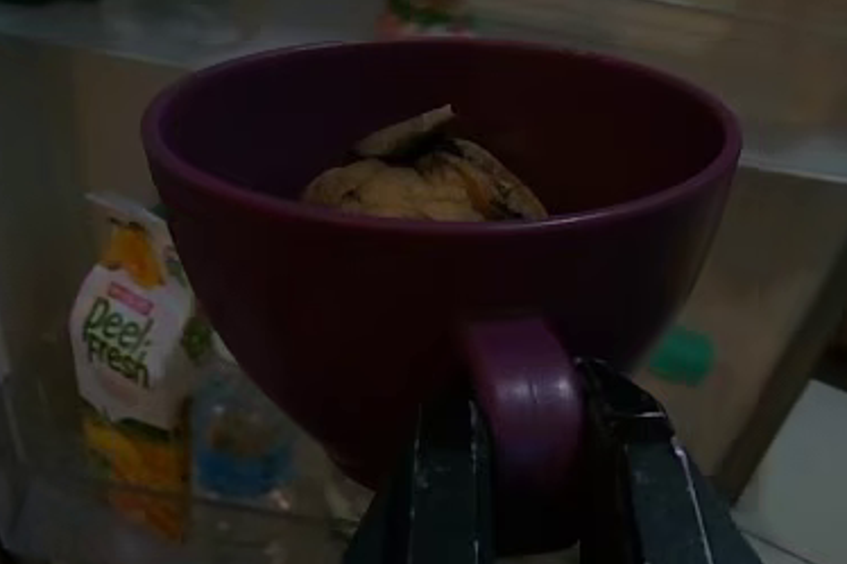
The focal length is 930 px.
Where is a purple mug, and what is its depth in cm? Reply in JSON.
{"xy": [349, 315], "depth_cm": 10.9}
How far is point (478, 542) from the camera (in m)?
0.078
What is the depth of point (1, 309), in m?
0.475
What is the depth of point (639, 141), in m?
0.166
